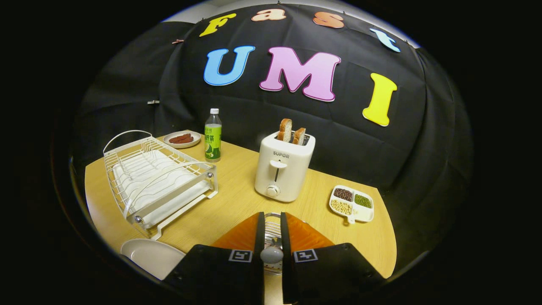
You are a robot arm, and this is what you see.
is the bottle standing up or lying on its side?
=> standing upright
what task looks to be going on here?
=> probably making toast or breakfast
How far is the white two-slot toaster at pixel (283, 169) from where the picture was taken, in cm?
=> 30.7 cm
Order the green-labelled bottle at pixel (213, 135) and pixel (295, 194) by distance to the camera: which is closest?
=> pixel (295, 194)
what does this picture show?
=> a fisheye view of a gripper facing a wooden table with a toaster, a bottle, a wire rack and some dishes, in front of a black cloth with colorful letters on it.
